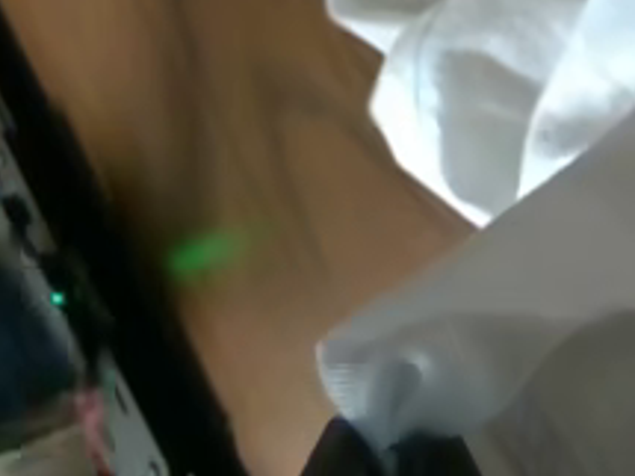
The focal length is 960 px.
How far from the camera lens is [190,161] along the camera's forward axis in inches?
15.62

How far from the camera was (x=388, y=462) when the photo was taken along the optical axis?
86 mm

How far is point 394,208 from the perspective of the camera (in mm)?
293

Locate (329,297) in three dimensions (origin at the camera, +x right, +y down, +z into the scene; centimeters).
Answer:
(0.5, 2.0, 33.8)

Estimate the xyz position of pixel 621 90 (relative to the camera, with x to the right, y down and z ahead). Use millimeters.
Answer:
(58, -28, 177)

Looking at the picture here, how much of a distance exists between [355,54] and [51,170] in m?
0.255

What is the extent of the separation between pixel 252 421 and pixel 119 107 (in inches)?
5.94

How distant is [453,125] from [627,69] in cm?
4.0

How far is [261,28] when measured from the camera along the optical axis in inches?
12.83

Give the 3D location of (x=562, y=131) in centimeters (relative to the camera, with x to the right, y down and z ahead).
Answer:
(4.9, -2.1, 18.5)

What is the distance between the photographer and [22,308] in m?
0.086

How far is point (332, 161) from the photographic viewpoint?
0.312m

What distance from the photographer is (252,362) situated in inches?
15.75

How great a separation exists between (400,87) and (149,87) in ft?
0.709

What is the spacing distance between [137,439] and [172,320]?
5.4 cm

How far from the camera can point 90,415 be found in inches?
18.96

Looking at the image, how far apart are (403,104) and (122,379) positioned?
270 mm

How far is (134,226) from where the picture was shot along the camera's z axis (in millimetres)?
462
